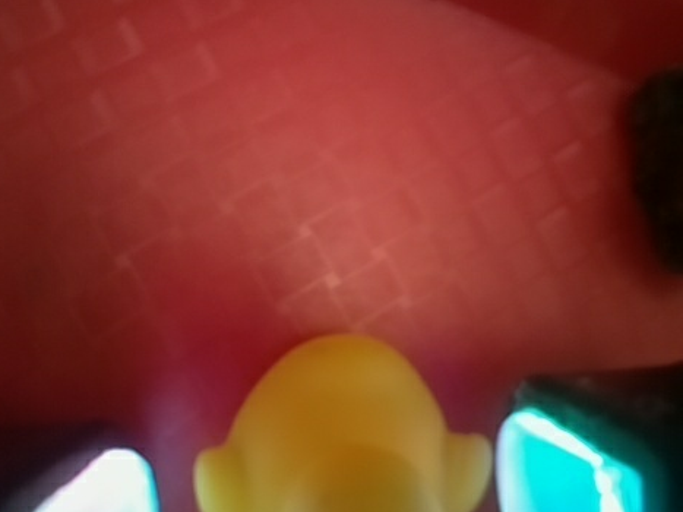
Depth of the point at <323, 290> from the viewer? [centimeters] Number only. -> 6.6
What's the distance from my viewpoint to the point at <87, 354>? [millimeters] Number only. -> 60
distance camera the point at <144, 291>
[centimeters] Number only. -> 6.2
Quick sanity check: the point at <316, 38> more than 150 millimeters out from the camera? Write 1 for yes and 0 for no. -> 0
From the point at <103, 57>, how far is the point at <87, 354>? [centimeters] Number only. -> 3.9
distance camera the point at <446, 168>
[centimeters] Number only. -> 7.1
